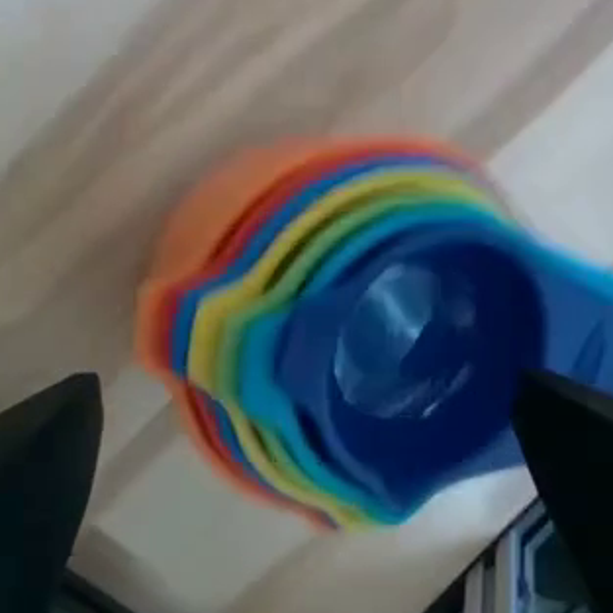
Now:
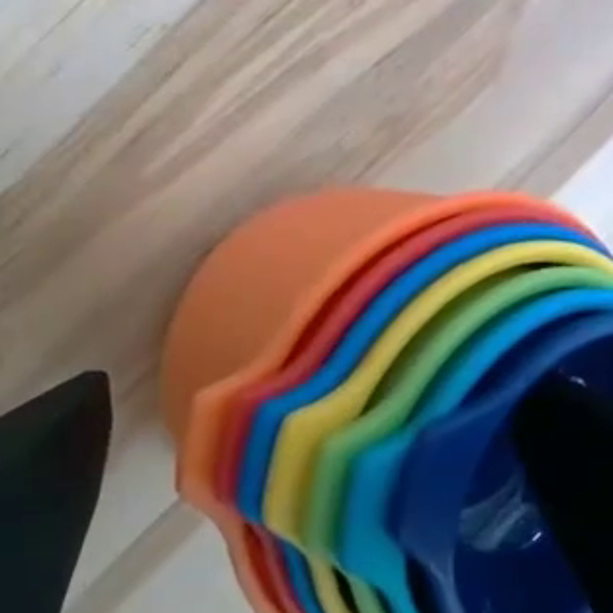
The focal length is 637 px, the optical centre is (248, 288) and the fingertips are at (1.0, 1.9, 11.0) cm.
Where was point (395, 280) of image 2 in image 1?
[287, 201]
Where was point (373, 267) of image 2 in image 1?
[274, 192]
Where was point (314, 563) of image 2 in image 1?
[232, 414]
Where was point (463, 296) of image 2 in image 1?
[337, 211]
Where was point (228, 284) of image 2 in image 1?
[193, 220]
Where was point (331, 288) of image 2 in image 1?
[243, 209]
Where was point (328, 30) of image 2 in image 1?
[279, 12]
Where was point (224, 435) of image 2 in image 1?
[159, 316]
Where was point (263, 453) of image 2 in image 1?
[186, 327]
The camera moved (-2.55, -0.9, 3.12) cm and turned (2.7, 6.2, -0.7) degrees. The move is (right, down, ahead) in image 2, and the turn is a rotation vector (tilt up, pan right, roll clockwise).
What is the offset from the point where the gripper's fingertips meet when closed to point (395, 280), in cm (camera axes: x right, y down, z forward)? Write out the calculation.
Same point in image 1: (287, 201)
Lens distortion: small
Corrected for the turn = (287, 201) rotated by (-2.7, -6.2, 0.7) degrees = (219, 232)
Disparity in x = 219 - 395 = -176 px
Pixels from centre = 219 - 248 = -29 px
Depth = (focal length * move right - pixels from centre * move ahead) / disparity = (637 * (-2.55) - (-29) * 3.12) / (-176) = (-1624.35 - (-90.48)) / (-176) = -1533.87 / (-176) = 8.7 cm
Right of the camera = (x - centre x) * depth / focal length = (395 - 248) * 8.7 / 637 = 2.0 cm
Down from the camera = (y - centre y) * depth / focal length = (280 - 288) * 8.7 / 637 = -0.1 cm
Offset = (right, down, depth) - fingertips = (2.0, -0.1, 8.7) - (1.0, 1.9, 11.0) = (1.0, -2.0, -2.3) cm
If I closed now, would that point be between the fingertips? no
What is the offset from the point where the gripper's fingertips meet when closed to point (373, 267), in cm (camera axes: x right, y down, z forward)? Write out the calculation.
Same point in image 1: (274, 192)
Lens distortion: small
Corrected for the turn = (274, 192) rotated by (-2.7, -6.2, 0.7) degrees = (206, 222)
Disparity in x = 206 - 373 = -167 px
Pixels from centre = 206 - 248 = -42 px
Depth = (focal length * move right - pixels from centre * move ahead) / disparity = (637 * (-2.55) - (-42) * 3.12) / (-167) = (-1624.35 - (-131.04)) / (-167) = -1493.31 / (-167) = 8.9 cm
Right of the camera = (x - centre x) * depth / focal length = (373 - 248) * 8.9 / 637 = 1.7 cm
Down from the camera = (y - centre y) * depth / focal length = (267 - 288) * 8.9 / 637 = -0.3 cm
Offset = (right, down, depth) - fingertips = (1.7, -0.3, 8.9) - (1.0, 1.9, 11.0) = (0.7, -2.2, -2.1) cm
If I closed now, would that point be between the fingertips? no
